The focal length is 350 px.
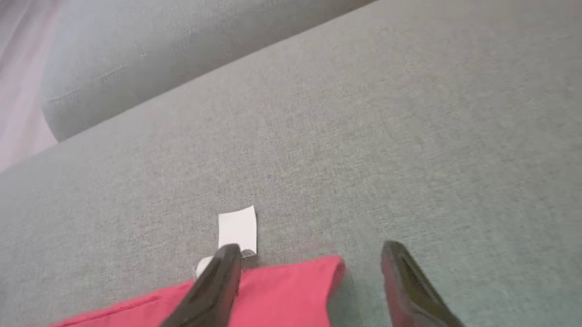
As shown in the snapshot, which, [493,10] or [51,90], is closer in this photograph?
[493,10]

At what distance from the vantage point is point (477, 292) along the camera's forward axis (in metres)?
0.15

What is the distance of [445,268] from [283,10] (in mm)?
431

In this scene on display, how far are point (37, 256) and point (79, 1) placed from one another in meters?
0.58

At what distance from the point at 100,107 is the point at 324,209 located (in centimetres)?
46.7

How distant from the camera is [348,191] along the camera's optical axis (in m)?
0.21

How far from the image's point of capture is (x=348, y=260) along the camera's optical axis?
18.1 centimetres

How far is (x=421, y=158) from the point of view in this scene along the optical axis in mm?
208

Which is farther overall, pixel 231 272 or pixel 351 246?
pixel 351 246

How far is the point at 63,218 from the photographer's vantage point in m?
0.28

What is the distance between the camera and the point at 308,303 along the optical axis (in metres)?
0.16

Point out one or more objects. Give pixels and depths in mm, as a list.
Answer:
- white tag (238, 230): 215 mm

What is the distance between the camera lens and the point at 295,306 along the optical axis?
160 mm

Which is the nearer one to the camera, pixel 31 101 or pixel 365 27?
pixel 365 27

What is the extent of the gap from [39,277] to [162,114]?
0.564 feet

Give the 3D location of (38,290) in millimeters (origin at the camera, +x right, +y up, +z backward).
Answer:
(-180, -90, -240)

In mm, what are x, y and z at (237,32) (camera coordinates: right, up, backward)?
(-71, 174, -508)

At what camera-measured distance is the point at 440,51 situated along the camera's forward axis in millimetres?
265
